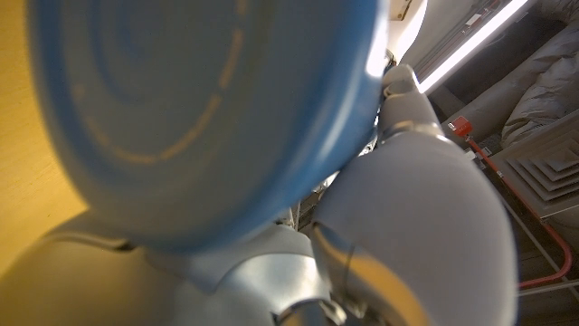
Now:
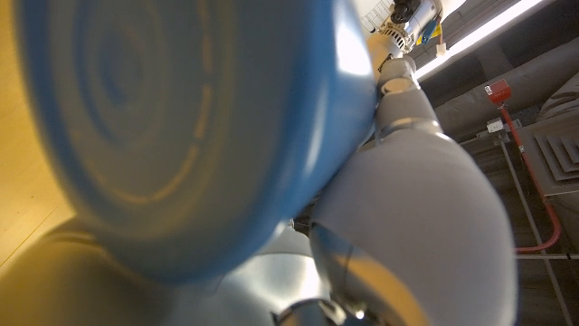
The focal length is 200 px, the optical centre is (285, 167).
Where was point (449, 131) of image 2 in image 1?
hidden
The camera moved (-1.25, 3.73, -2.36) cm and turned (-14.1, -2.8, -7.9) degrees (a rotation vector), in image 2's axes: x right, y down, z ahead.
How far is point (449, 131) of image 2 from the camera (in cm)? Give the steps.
Match in image 1: hidden, so can't triangulate
Estimated depth ~ 253.7 cm
